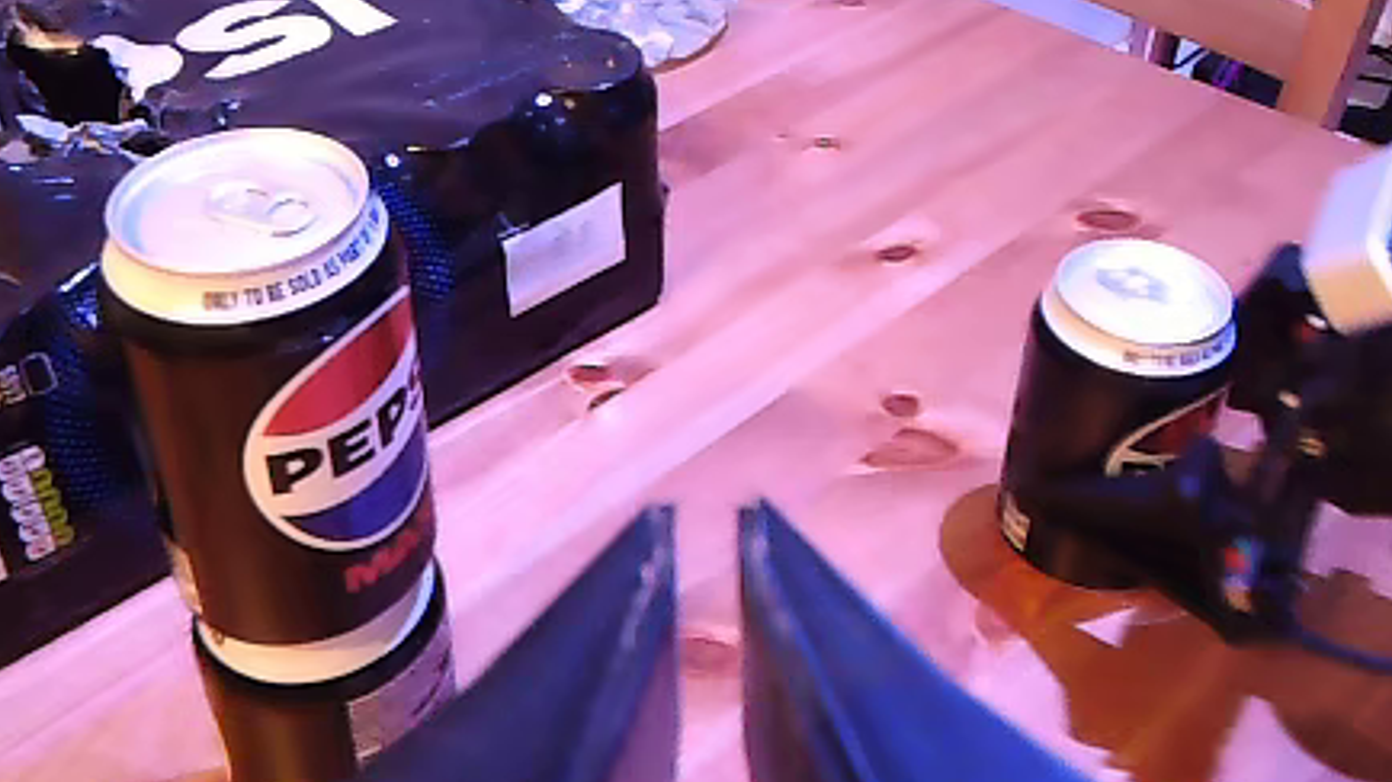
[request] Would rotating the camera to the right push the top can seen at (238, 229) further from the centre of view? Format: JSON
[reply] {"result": "yes"}
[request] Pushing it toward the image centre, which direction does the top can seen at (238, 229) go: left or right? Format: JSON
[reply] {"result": "right"}
